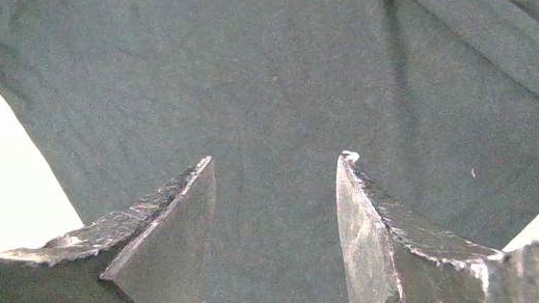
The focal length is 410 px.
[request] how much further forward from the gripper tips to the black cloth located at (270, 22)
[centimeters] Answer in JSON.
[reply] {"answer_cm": 16.5}
